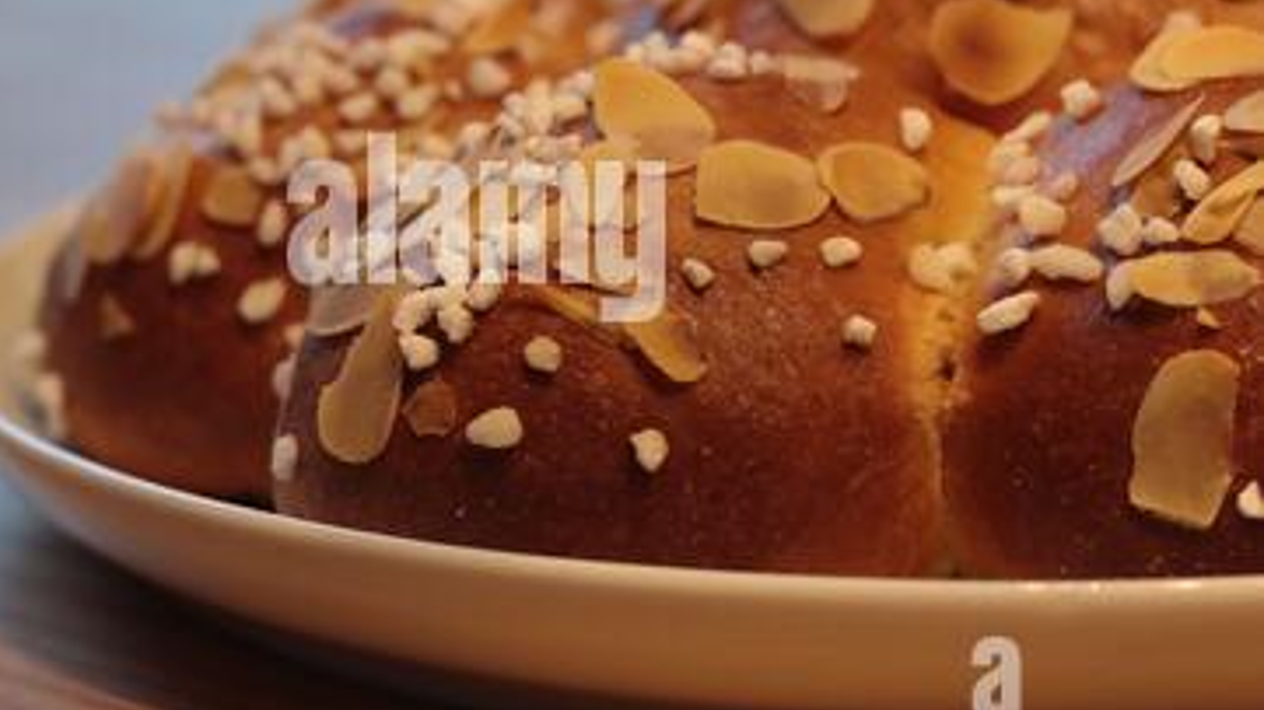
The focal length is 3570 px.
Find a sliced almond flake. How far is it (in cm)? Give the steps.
Location: (1188, 438)
Endpoints: (1174, 522), (1202, 351)
Size in pixels = √((1202 − 1174)² + (522 − 351)²) = 173 px
Real size ≈ 1.6 cm
Distance from the camera = focal length × real size / size in pixels = 3570 × 1.6 / 173 = 33.0 cm
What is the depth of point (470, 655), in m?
0.339
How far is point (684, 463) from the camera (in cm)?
33.9
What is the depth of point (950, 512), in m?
0.346
